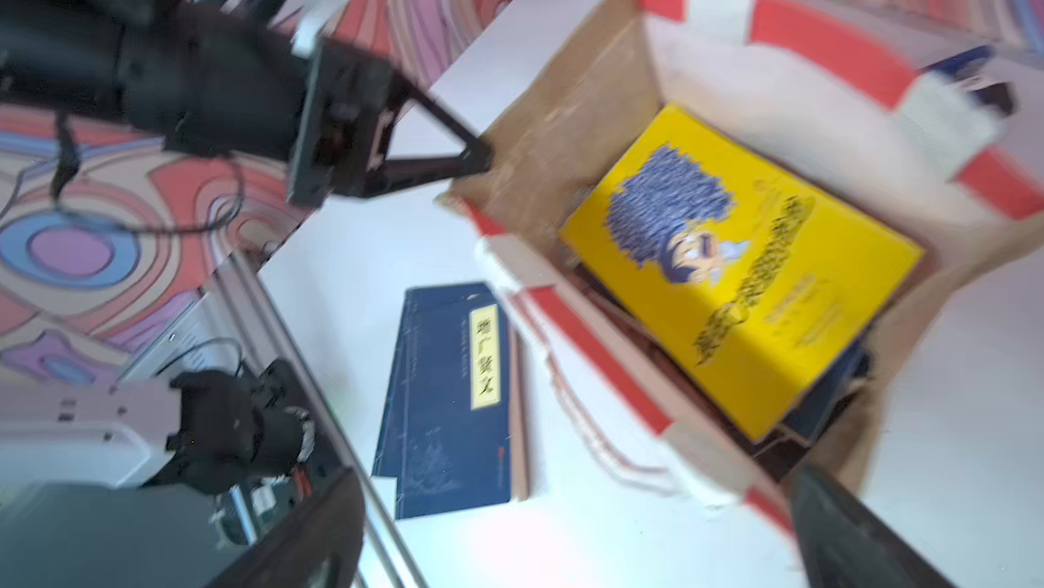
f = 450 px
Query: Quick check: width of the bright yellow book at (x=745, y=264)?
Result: 147 mm.
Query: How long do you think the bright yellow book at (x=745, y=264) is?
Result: 207 mm.
